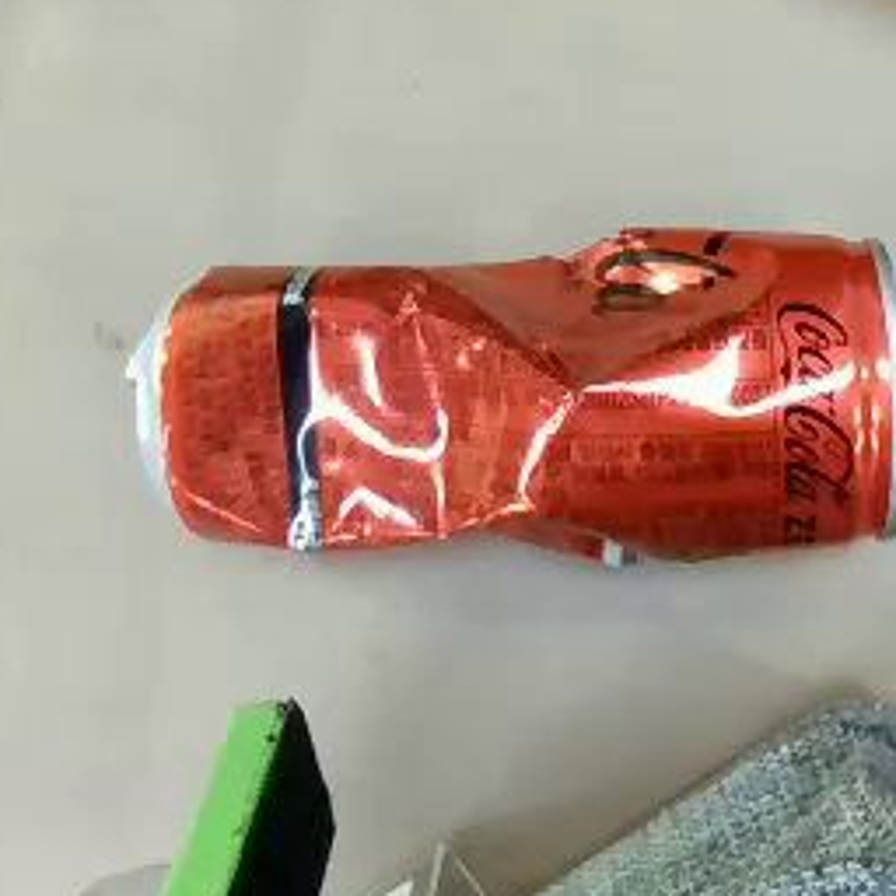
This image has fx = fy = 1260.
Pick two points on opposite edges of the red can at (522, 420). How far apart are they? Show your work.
Real span ≈ 4.6 cm
Edges: (516, 265), (527, 537)
Span in the image = √((527 − 516)² + (537 − 265)²) = 272 px
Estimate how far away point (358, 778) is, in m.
0.24
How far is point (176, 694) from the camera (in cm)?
25.6
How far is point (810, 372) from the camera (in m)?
0.19
